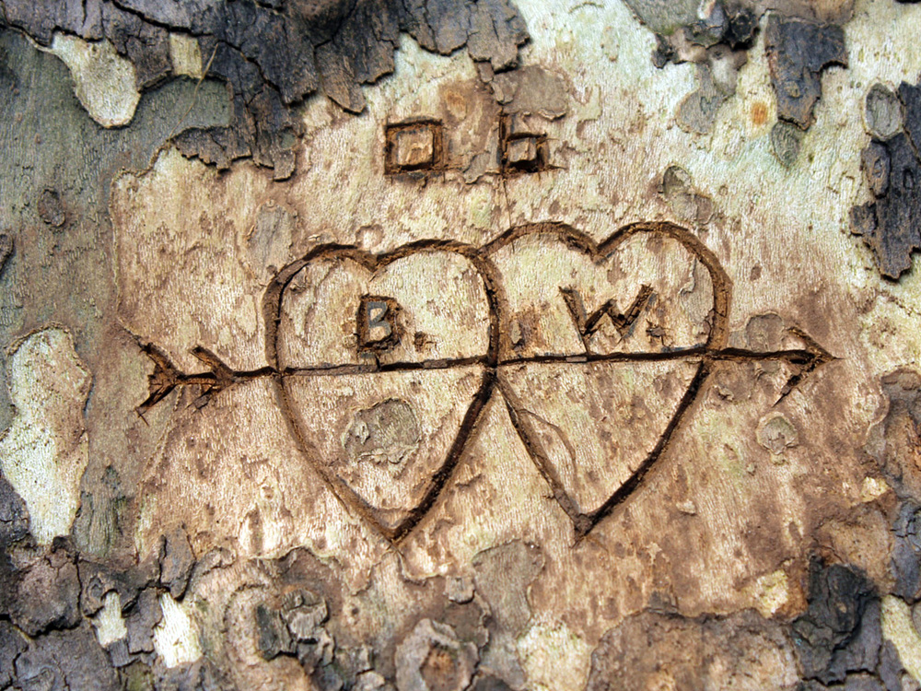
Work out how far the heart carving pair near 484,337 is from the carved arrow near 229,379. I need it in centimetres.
11.3 centimetres.

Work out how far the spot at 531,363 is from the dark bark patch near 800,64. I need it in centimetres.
17.7 centimetres.

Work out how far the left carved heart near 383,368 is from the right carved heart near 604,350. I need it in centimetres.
9.6 centimetres.

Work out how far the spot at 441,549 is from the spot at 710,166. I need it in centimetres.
20.4 centimetres.

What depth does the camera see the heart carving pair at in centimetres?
44.0 centimetres.

